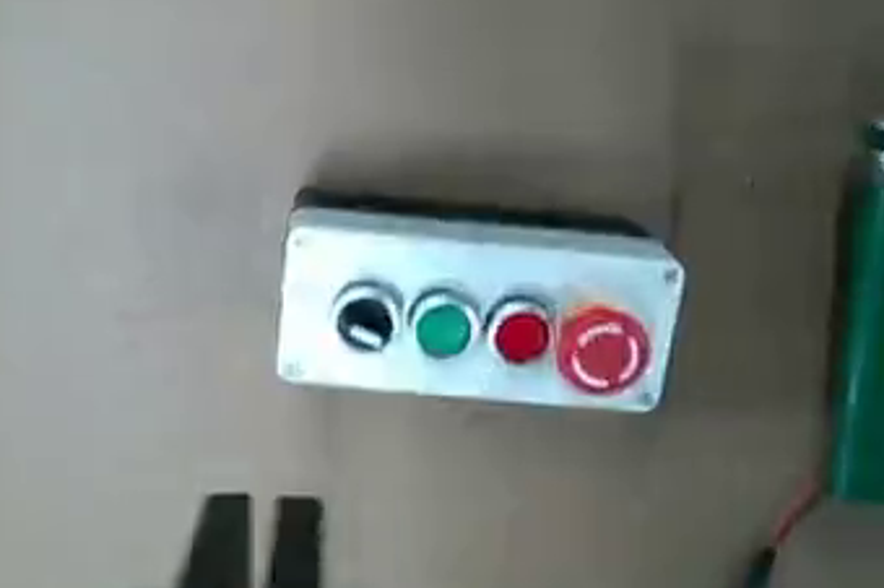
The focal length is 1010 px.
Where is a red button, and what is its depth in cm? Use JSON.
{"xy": [604, 344], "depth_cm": 41.7}
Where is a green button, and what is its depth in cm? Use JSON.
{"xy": [440, 326], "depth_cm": 42.4}
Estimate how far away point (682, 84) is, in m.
0.472
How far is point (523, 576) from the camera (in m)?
0.547
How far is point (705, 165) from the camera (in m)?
0.483
